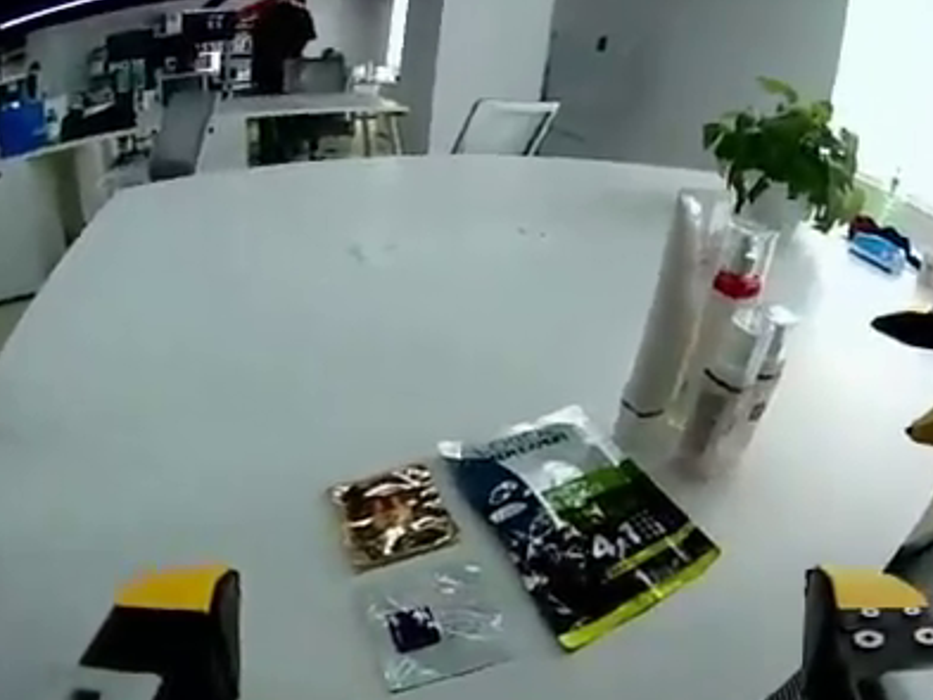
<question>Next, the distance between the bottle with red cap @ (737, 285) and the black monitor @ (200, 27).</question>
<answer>About 529.8cm apart.</answer>
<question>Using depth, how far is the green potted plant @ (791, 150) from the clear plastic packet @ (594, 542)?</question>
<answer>It's about 92.6cm.</answer>
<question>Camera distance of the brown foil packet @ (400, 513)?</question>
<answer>Around 28.0cm.</answer>
